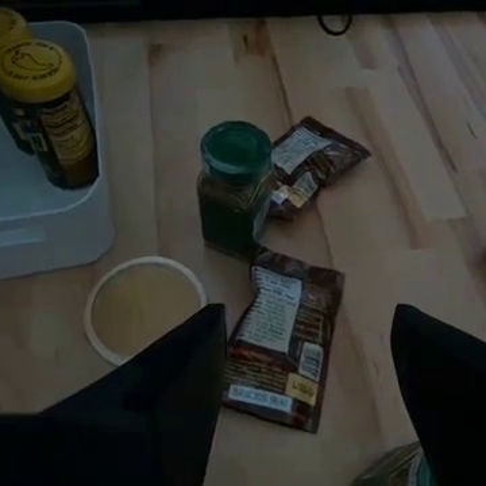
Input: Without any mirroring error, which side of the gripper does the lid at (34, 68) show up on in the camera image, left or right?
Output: left
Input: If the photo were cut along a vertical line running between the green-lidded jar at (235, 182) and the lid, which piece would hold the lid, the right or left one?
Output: left
